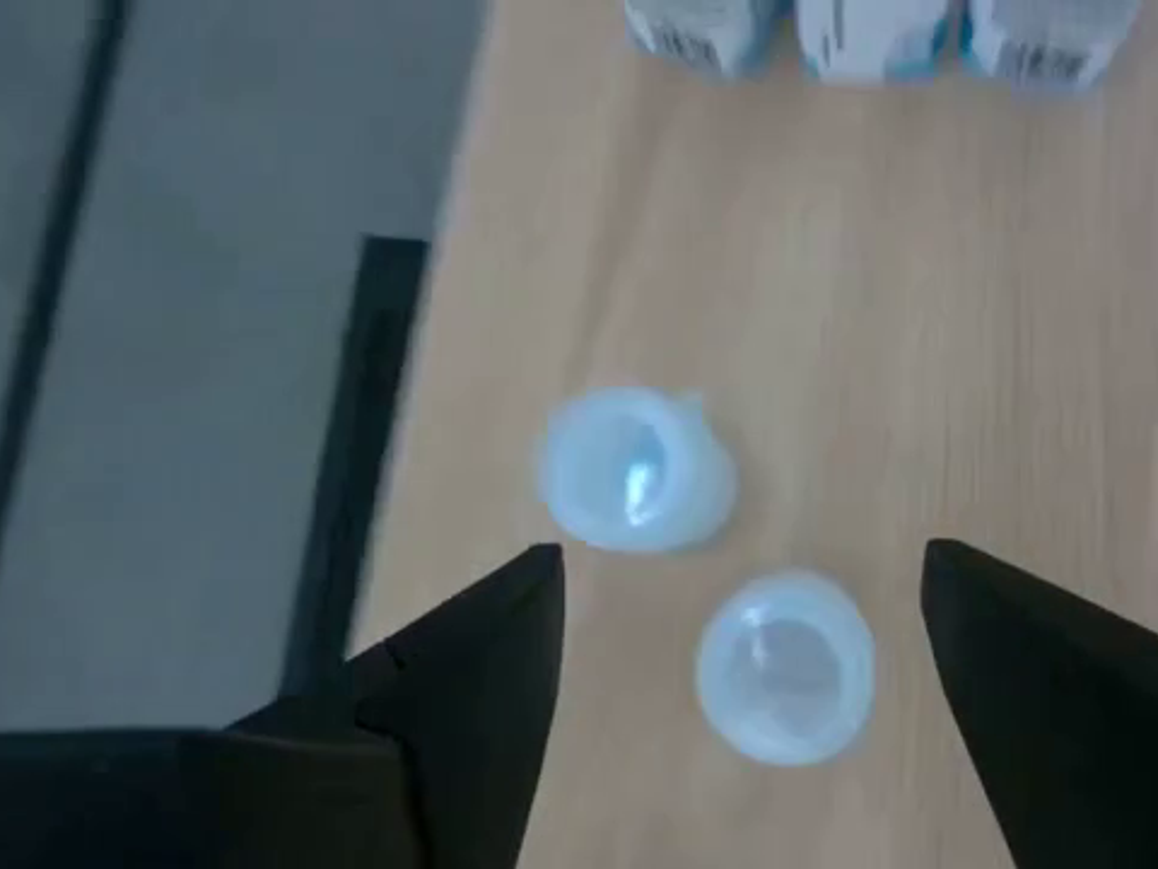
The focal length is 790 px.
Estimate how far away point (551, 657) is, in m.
0.096
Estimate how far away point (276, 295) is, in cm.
132.2
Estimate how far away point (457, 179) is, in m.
0.227
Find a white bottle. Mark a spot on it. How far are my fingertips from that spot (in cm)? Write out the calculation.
Where the fingertips would meet: at (743, 581), depth: about 11.0 cm
White bottle: at (1040, 44), depth: about 17.9 cm
Forward = object depth - fingertip depth = 17.9 - 11.0 = 6.9 cm
Right of the fingertips: about 7.5 cm
Down from the fingertips: about -11.1 cm
Straight-line distance = sqrt(forward^2 + right^2 + down^2) = sqrt(6.9^2 + 7.5^2 + (-11.1)^2) = 15.1 cm
